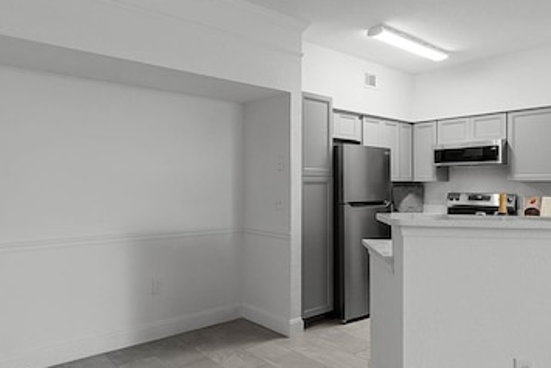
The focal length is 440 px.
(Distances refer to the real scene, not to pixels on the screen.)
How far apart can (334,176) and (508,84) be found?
92.3 inches

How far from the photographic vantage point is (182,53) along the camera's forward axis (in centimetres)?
320

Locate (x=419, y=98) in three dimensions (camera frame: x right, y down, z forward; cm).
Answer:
(188, -112, 597)

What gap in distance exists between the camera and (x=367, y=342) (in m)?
3.81

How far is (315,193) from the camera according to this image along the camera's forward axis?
4337 millimetres

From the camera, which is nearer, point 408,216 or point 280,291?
point 408,216

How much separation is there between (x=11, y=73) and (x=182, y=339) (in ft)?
8.08

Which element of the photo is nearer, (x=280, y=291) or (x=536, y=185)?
(x=280, y=291)

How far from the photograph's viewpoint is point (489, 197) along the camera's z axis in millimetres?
5199

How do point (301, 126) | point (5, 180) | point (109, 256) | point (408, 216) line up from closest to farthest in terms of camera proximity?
point (408, 216)
point (5, 180)
point (109, 256)
point (301, 126)

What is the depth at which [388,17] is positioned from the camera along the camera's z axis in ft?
13.3

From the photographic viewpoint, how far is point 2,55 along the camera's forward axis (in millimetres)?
2722

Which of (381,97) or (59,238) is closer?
(59,238)

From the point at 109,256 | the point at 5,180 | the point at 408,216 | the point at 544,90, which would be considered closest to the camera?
the point at 408,216

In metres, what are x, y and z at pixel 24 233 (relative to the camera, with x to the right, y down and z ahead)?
(-1.80, 0.35, 3.04)

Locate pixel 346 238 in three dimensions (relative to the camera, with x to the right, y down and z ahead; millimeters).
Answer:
(690, 538, 4445)

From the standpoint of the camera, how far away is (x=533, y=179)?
496cm

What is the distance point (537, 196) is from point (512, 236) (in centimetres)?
346

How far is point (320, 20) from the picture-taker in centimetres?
408

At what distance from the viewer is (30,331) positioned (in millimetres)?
3053

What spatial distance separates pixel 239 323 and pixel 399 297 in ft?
7.35

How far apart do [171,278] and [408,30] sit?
128 inches

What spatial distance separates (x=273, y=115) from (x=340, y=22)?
3.44 ft
